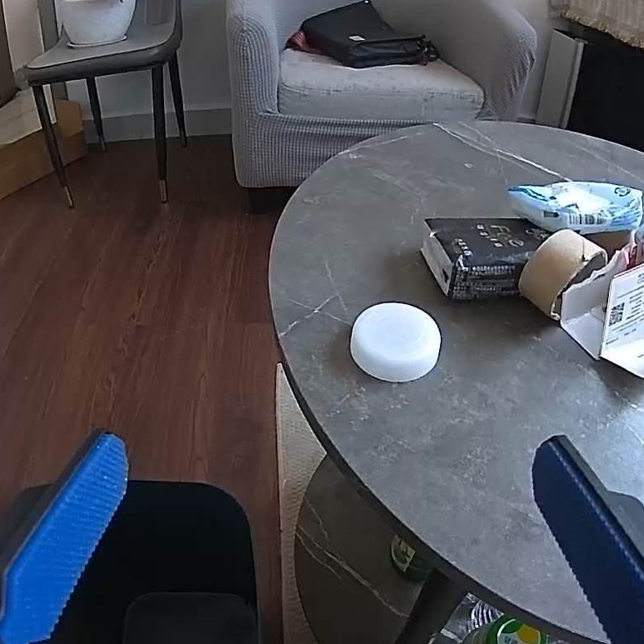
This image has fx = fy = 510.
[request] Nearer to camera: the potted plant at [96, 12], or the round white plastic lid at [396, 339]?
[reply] The round white plastic lid is closest.
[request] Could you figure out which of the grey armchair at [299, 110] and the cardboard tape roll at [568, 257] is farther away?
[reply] Farther: the grey armchair
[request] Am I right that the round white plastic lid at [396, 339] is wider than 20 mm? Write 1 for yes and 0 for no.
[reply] 1
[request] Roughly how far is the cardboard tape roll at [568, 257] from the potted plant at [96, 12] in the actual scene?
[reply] About 1.351 m apart.
